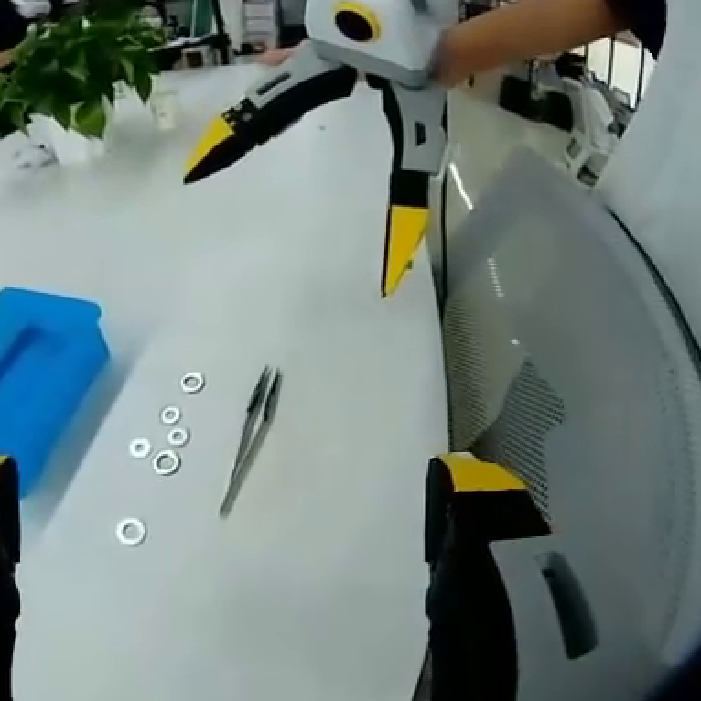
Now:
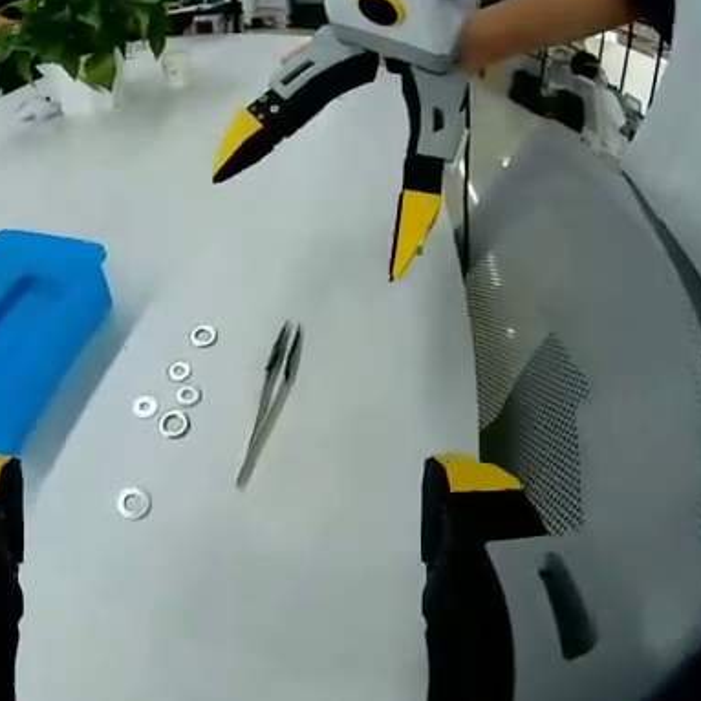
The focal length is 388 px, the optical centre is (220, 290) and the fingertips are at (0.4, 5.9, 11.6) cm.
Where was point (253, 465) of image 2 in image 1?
[236, 496]
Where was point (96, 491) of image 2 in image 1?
[97, 524]
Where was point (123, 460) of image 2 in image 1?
[121, 495]
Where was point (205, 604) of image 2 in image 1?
[196, 618]
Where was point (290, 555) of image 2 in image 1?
[272, 574]
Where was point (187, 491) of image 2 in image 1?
[179, 522]
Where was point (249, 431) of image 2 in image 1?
[231, 466]
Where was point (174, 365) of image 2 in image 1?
[166, 409]
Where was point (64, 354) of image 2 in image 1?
[67, 403]
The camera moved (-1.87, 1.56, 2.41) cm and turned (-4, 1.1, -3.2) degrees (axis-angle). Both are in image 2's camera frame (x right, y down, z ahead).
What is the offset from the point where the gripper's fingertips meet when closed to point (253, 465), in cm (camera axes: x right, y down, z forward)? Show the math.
Match in image 1: (236, 496)
Lens distortion: too large to triangulate
Estimated depth ≈ 20.3 cm
Right of the camera ≈ 1.9 cm
Down from the camera ≈ 9.9 cm
From the fingertips = (right, down, depth) − fingertips = (1.9, 9.9, 20.3) − (0.4, 5.9, 11.6) = (1.5, 4.0, 8.7) cm
Between the fingers? no
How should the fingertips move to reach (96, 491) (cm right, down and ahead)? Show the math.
Match in image 1: (97, 524)
Lens distortion: too large to triangulate
Estimated depth ≈ 19.4 cm
Right of the camera ≈ -7.2 cm
Down from the camera ≈ 11.6 cm
From the fingertips = (right, down, depth) − fingertips = (-7.2, 11.6, 19.4) − (0.4, 5.9, 11.6) = (-7.6, 5.7, 7.8) cm
Between the fingers? no
